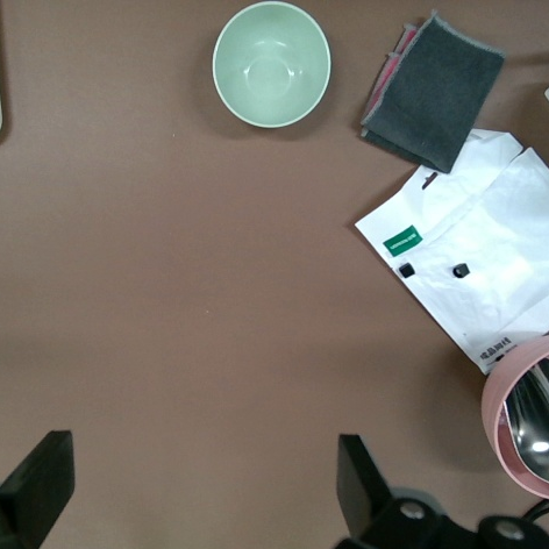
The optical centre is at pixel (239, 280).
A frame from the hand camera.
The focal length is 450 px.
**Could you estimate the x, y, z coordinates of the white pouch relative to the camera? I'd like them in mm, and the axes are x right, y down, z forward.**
300, -45, 534

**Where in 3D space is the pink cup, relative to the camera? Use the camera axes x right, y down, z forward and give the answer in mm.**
322, 95, 517

